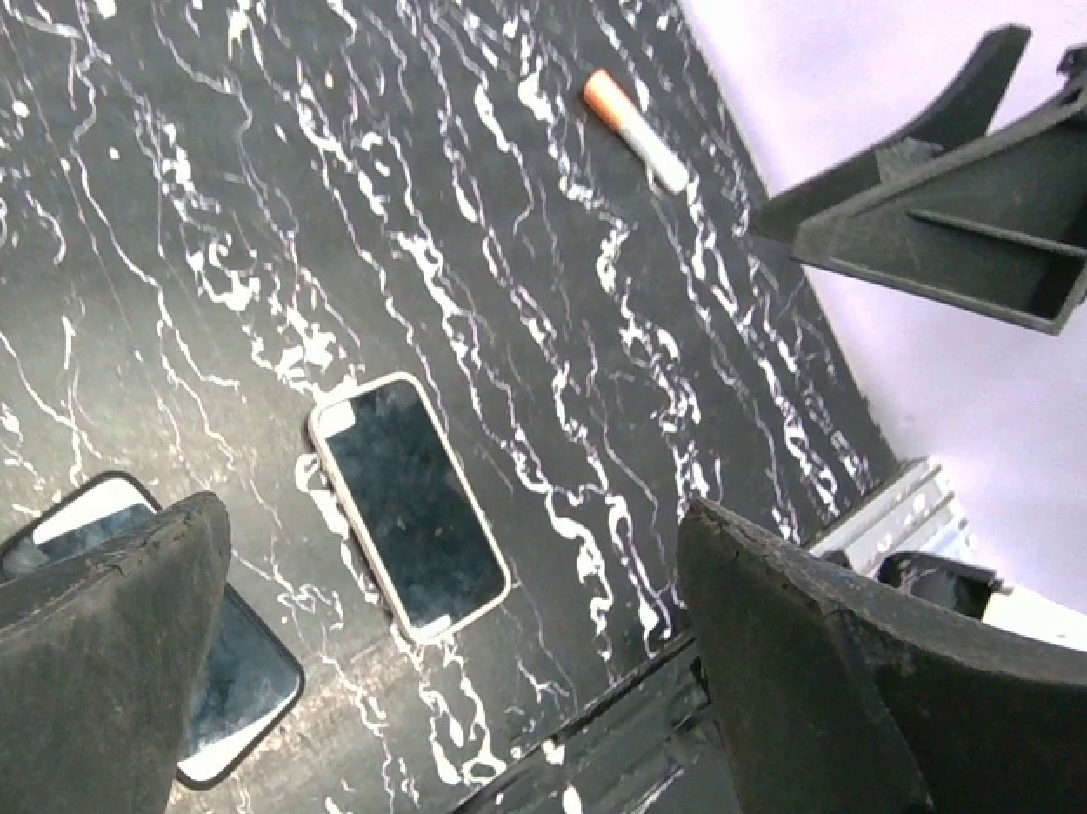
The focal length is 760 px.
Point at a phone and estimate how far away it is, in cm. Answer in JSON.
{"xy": [423, 531], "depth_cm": 44.2}
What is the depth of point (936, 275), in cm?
23.7
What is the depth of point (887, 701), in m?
0.077
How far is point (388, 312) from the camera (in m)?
0.478
